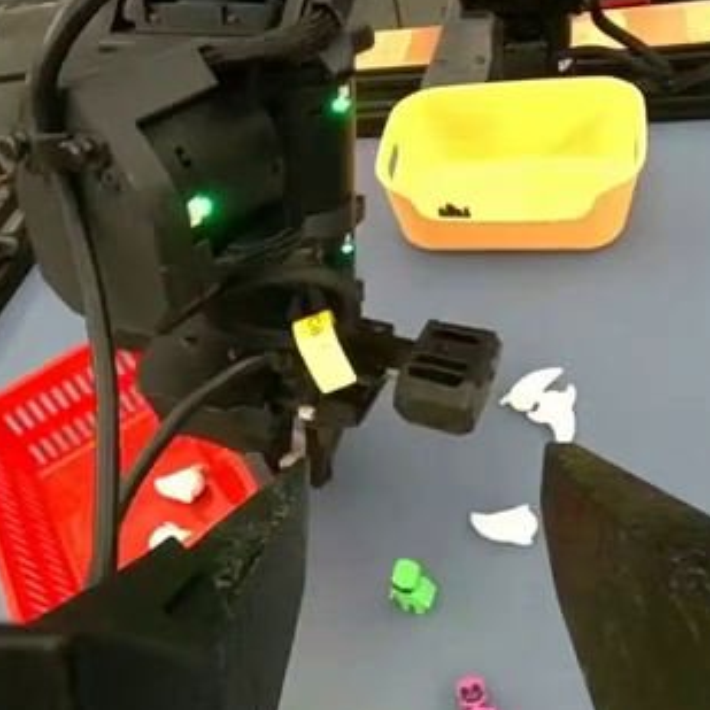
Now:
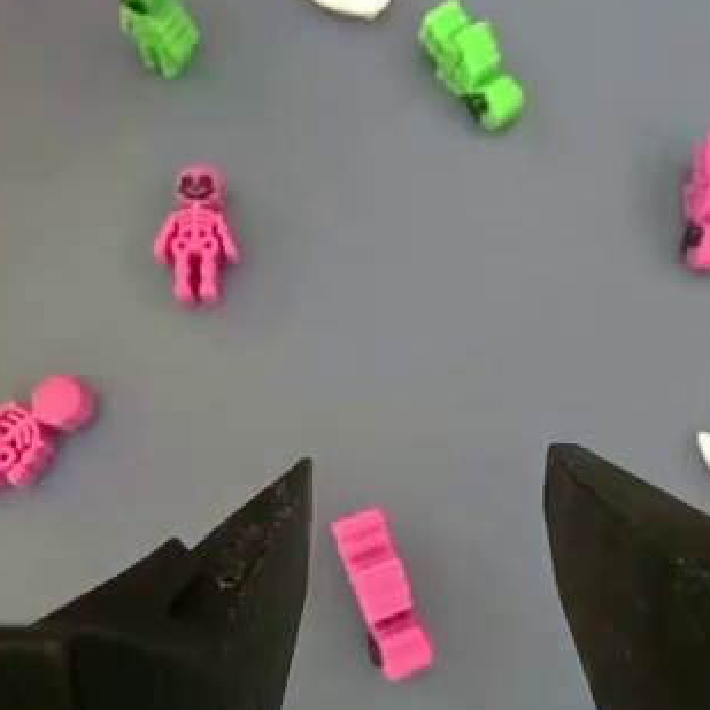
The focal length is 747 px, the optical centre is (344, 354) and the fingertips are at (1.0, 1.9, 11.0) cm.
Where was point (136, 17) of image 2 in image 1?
[404, 594]
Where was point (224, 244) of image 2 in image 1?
out of view
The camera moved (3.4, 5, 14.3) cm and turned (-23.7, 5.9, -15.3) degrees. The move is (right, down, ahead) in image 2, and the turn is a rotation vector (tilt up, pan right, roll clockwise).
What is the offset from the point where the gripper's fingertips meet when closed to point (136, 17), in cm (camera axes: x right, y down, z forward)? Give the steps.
In image 1: (404, 594)
Lens distortion: small
Corrected for the turn = (404, 594) rotated by (23.7, -5.9, 15.3) degrees = (304, 277)
Shift in y = 277 - 17 = 260 px
Pixels from centre = 277 - 354 = -77 px
Depth = (focal length * move down - pixels from centre * move ahead) / shift = (747 * 5 - (-77) * 14.3) / 260 = (3735 - (-1101.1)) / 260 = 4836.1 / 260 = 18.6 cm
Right of the camera = (x - centre x) * depth / focal length = (136 - 344) * 18.6 / 747 = -5.2 cm
Down from the camera = (y - centre y) * depth / focal length = (17 - 354) * 18.6 / 747 = -8.4 cm
Offset = (right, down, depth) - fingertips = (-5.2, -8.4, 18.6) - (1.0, 1.9, 11.0) = (-6.2, -10.3, 7.6) cm
Would the fingertips close on that exact spot? no
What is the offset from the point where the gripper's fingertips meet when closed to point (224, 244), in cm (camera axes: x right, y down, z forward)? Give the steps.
In image 1: out of view, so can't triangulate
Depth by eye ~ 17.8 cm
Right of the camera = (x - centre x) * depth / focal length = (224 - 344) * 17.8 / 747 = -2.9 cm
Down from the camera = (y - centre y) * depth / focal length = (244 - 354) * 17.8 / 747 = -2.6 cm
Offset = (right, down, depth) - fingertips = (-2.9, -2.6, 17.8) - (1.0, 1.9, 11.0) = (-3.9, -4.5, 6.8) cm
Would the fingertips close on that exact spot? no
